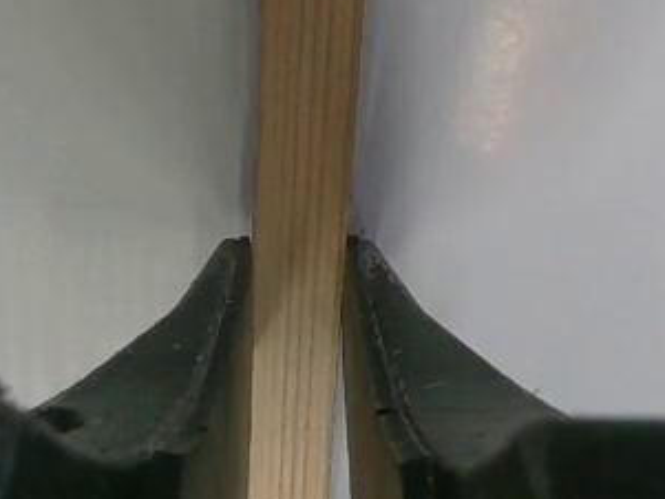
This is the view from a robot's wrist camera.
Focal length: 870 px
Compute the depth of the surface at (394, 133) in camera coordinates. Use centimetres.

about 14.9 cm

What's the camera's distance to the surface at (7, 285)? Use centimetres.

about 16.8 cm

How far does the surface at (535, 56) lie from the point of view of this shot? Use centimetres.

about 14.3 cm

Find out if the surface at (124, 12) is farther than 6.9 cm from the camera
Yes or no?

yes

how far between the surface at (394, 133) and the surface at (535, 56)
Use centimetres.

about 2.8 cm

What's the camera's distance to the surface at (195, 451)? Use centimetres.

about 6.6 cm

